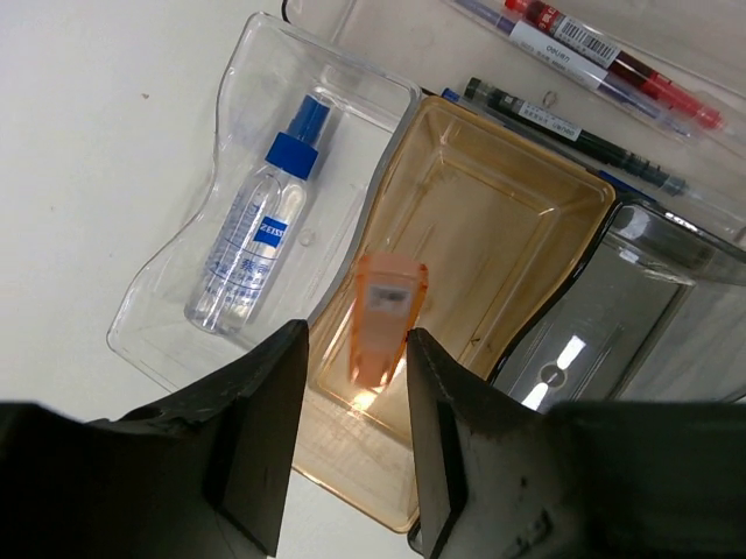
distance from camera to the black pen located at [485, 96]? [inches] Just the number.
Answer:
8.8
distance from camera to the white blue-capped bottle located at [245, 261]? [inches] Just the number.
Answer:
8.9
Left or right of the claw is the white blue-capped bottle located at [245, 261]?
Answer:
left
Please check if the fingers are aligned to the black pen located at [485, 96] within 1 inch. Return a boolean.
Answer:
False
